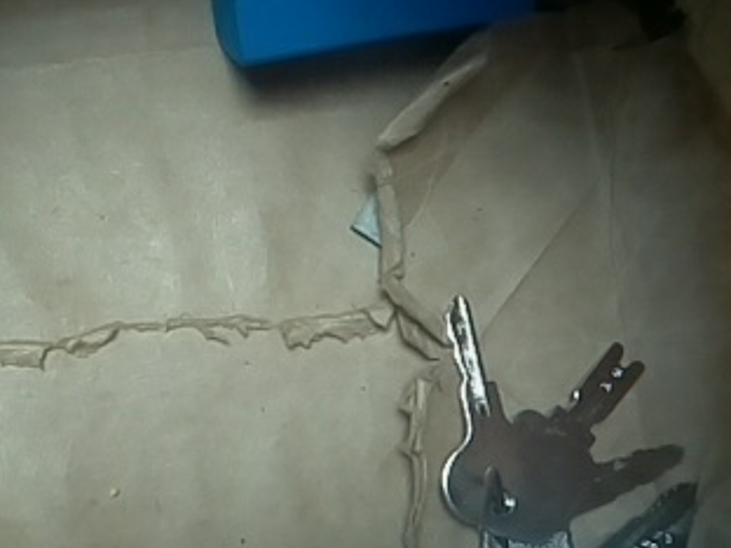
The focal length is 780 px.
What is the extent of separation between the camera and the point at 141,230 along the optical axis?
0.167 meters

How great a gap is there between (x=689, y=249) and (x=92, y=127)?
134mm

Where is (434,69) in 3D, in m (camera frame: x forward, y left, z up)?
(0.190, -0.016, 0.047)

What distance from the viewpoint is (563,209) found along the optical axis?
18.9 cm

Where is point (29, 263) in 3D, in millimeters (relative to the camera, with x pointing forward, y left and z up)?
(159, 71, 3)

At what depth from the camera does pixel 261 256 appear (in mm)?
174

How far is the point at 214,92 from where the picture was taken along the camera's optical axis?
177 mm

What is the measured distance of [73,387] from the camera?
0.513 ft

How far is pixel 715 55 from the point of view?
0.158 m

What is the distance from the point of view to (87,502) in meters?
0.153

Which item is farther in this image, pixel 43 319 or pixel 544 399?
pixel 544 399

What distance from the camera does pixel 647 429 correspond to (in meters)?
0.187

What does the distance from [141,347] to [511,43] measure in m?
0.105

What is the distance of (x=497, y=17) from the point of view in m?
0.174

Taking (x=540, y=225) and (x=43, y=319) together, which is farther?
(x=540, y=225)

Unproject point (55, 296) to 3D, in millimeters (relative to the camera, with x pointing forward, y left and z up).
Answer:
(159, 66, -4)

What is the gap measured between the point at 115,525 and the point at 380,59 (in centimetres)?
12.1

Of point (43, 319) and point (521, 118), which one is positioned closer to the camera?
point (43, 319)

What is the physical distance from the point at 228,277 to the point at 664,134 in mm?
100

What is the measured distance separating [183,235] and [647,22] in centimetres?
10.7

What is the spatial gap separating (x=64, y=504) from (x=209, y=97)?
96 millimetres
